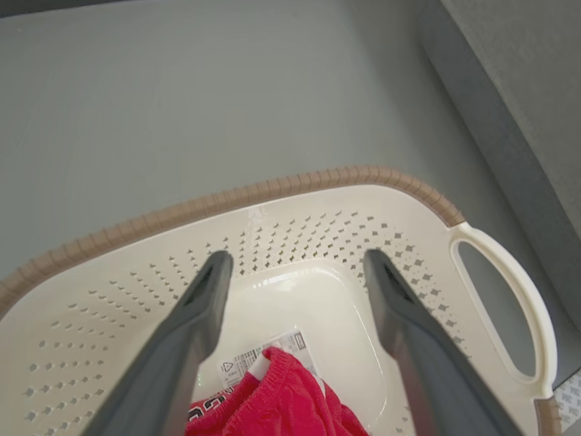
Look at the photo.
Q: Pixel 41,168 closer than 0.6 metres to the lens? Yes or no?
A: yes
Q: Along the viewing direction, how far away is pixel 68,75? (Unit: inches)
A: Close to 13.8 inches.
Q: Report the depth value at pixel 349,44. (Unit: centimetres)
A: Maybe 40.5 centimetres.
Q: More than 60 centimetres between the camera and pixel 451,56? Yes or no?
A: no
